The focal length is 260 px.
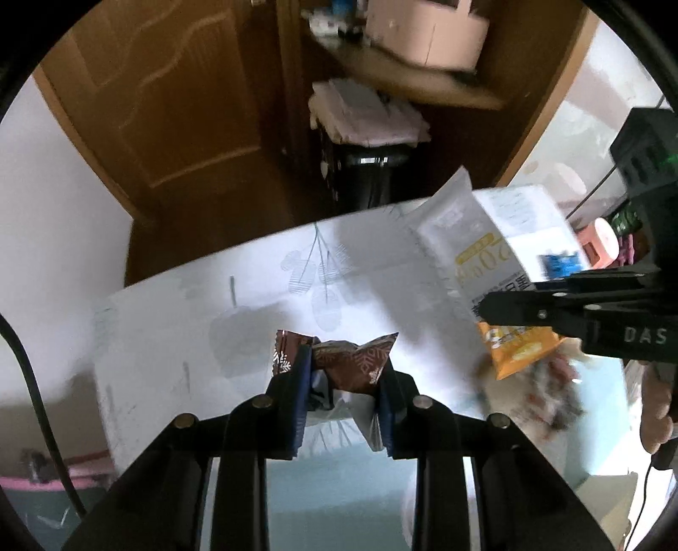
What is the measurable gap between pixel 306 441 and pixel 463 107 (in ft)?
2.282

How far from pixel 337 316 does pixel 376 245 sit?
0.262 ft

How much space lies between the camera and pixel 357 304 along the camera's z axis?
8.85 inches

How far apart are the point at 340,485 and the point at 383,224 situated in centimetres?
24.6

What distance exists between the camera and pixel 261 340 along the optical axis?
0.212m

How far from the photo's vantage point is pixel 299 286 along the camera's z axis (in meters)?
0.230

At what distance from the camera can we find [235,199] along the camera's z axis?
1.062 metres

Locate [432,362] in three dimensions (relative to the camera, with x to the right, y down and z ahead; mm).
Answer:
(81, 64, 207)

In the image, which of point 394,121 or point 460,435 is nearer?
point 460,435

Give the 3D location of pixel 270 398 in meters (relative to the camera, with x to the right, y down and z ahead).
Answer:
(-0.022, 0.036, 0.078)

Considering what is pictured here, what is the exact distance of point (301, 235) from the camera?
249 millimetres

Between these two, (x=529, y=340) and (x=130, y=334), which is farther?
(x=130, y=334)

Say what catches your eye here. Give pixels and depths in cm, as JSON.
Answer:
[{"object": "white patterned tablecloth", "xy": [169, 339], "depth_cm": 20.8}, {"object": "crumpled brown snack wrapper", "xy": [353, 360], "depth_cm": 10.5}]

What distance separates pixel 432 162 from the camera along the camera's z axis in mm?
675

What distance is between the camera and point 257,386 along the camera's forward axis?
0.197m

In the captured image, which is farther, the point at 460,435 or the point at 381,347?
the point at 381,347

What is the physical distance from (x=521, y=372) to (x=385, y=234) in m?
0.188

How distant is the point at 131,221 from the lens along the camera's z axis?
94.1cm
